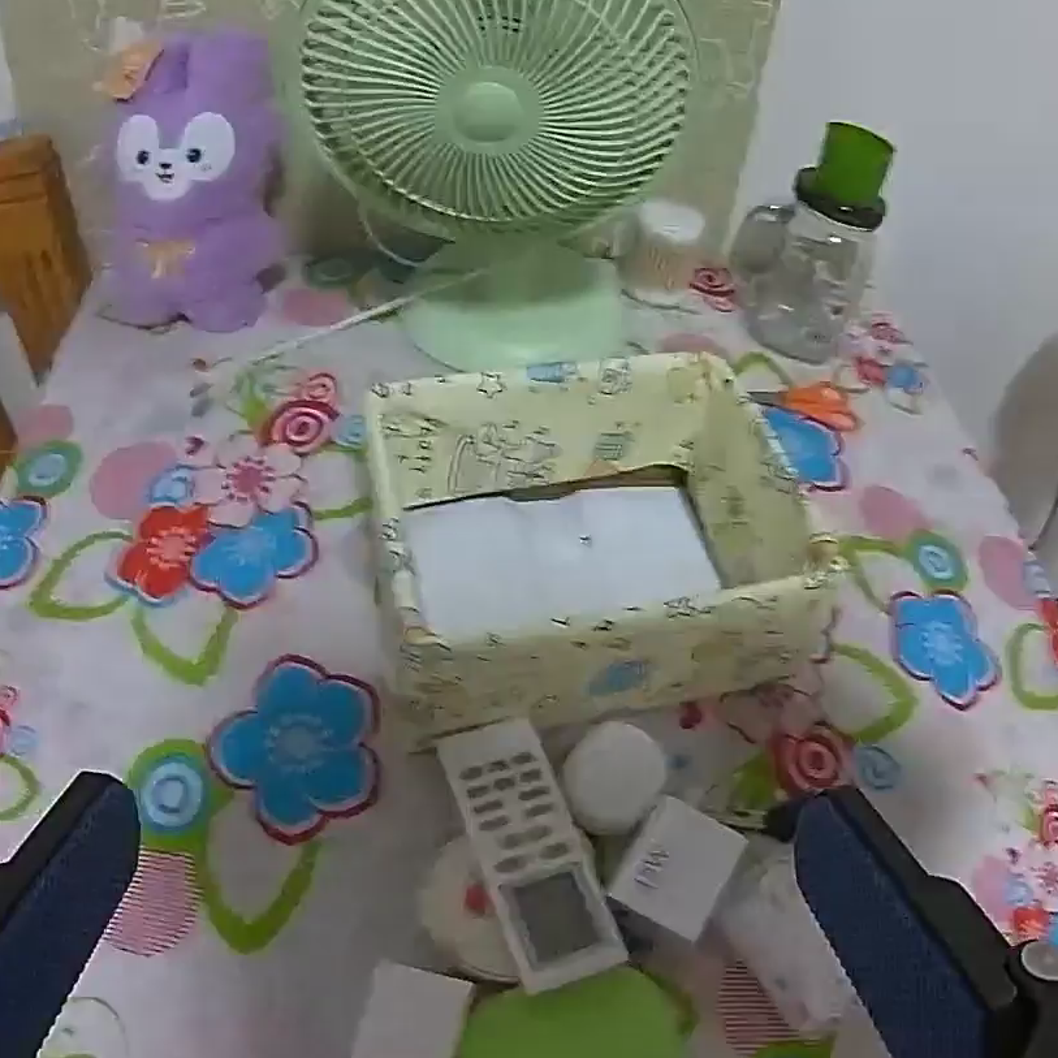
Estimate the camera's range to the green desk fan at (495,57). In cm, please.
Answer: Looks like 33 cm.
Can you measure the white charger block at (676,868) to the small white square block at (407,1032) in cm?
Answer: Estimated: 13 cm.
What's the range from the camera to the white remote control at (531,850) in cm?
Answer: That's 32 cm.
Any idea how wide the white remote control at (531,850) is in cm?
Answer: 5 cm or so.
